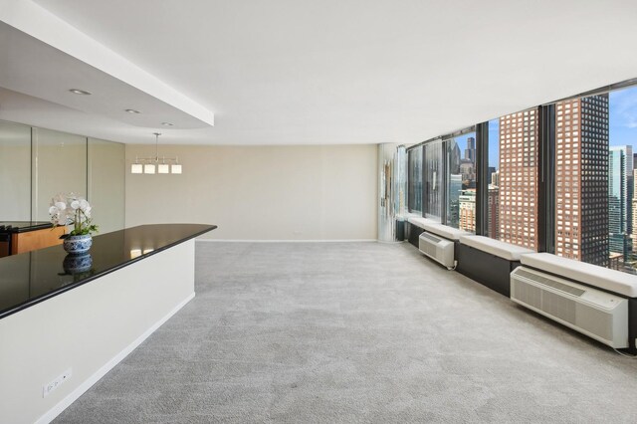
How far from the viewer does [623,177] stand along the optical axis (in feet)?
10.7

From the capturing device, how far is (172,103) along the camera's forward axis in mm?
3889

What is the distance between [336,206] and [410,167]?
7.87 feet

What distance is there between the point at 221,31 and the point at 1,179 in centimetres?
602

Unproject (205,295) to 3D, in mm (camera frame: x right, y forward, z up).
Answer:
(-1532, 4461, -1127)

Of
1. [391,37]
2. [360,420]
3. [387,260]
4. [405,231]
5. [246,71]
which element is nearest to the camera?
[360,420]

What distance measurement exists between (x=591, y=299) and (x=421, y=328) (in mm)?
1547

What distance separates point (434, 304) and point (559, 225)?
1.81 meters

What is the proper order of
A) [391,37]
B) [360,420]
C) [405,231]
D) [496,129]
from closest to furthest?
[360,420], [391,37], [496,129], [405,231]

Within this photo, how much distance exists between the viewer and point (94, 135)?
7.74 meters

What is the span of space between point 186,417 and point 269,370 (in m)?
0.69

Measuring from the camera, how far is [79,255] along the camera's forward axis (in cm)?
255

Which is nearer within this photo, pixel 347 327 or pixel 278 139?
pixel 347 327

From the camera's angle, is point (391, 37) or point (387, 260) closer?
point (391, 37)

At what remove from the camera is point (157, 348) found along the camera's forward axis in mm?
2945

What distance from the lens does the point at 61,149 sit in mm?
7168

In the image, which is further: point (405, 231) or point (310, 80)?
point (405, 231)

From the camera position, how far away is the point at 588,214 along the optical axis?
3.68 m

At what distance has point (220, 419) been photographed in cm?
201

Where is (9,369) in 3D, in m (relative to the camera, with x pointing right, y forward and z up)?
(-1.66, 1.77, -0.85)

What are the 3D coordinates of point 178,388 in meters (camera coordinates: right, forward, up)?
(-0.99, 2.33, -1.25)

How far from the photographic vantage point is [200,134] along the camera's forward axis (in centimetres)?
713

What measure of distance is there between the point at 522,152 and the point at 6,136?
851 centimetres
